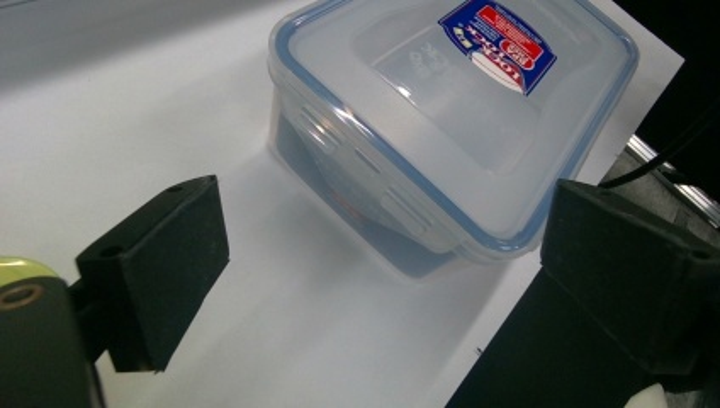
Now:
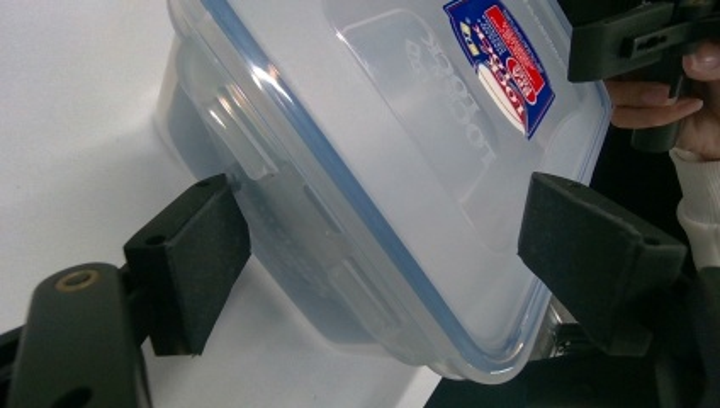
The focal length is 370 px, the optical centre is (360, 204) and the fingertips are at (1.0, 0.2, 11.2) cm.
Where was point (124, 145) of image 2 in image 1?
[252, 163]
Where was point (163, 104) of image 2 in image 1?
[272, 131]
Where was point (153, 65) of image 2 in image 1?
[262, 111]
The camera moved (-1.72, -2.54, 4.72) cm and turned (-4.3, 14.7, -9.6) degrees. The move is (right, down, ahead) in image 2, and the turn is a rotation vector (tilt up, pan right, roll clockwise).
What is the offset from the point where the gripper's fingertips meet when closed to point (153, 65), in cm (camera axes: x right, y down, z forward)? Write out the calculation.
In image 1: (262, 111)
Lens distortion: small, but the point shifts too little to triangulate reliably
Depth ≈ 12.9 cm
Right of the camera = (x − centre x) × depth ÷ focal length = (153 − 360) × 12.9 ÷ 370 = -7.2 cm
Down from the camera = (y − centre y) × depth ÷ focal length = (65 − 204) × 12.9 ÷ 370 = -4.8 cm
Offset = (right, down, depth) − fingertips = (-7.2, -4.8, 12.9) − (1.0, 0.2, 11.2) = (-8.2, -5.0, 1.7) cm
Between the fingers? no
